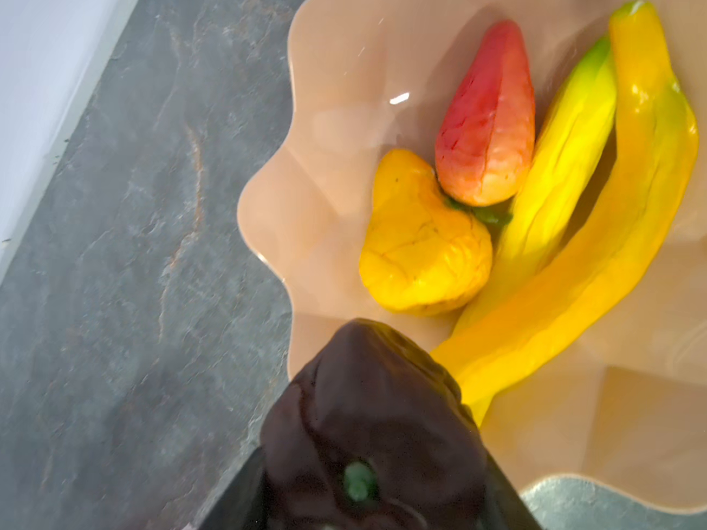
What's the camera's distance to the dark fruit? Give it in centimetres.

Approx. 7.9 cm.

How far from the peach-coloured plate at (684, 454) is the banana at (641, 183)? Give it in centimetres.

Approx. 10.6 cm.

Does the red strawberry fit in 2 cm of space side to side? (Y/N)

N.

